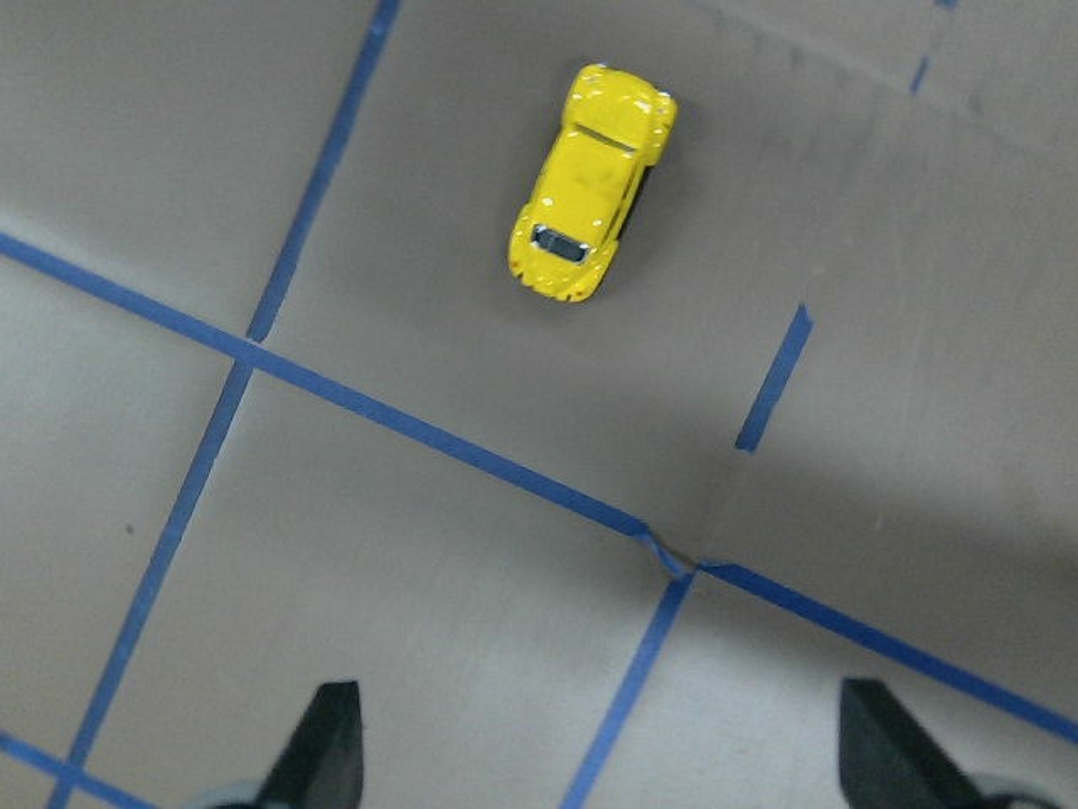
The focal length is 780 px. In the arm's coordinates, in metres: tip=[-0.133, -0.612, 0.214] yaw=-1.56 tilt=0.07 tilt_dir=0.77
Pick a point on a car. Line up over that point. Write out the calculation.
Car: pixel (612, 139)
Where the gripper would land: (591, 498)
Gap right in the picture ≈ 0.011 m
Gap up in the picture ≈ 0.168 m
Picture right, in the arm's axes = (cos(yaw), sin(yaw)) = (cos(-1.56), sin(-1.56)) = (0.011, -1.000)
Picture up, in the arm's axes = (-sin(yaw), cos(yaw)) = (1.000, 0.011)
Move = gap right × picture right + gap up × picture up = 0.011 × (0.011, -1.000) + 0.168 × (1.000, 0.011) = (0.168, -0.009) m
Target = tip + move = (-0.133, -0.612) + (0.168, -0.009) = (0.035, -0.621) m
Distance to move = √(0.168² + (-0.009)²) = 0.168 m
Lined up before moving (within 0.02 m)? 0.168 ≥ 0.02, so no
